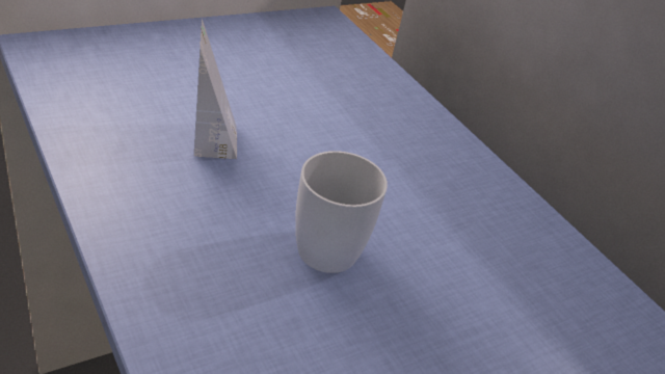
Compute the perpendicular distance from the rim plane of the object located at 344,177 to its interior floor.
0.104 m.

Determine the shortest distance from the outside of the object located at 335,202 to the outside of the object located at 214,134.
0.150 m.

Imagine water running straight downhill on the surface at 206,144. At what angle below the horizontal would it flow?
90 degrees.

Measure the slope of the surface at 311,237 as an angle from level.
84 degrees.

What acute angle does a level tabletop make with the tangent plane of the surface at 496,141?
90 degrees.

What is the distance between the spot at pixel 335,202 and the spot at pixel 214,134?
0.182 m.

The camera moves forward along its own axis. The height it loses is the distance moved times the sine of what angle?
39 degrees.

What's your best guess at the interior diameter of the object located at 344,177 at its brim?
0.086 m.

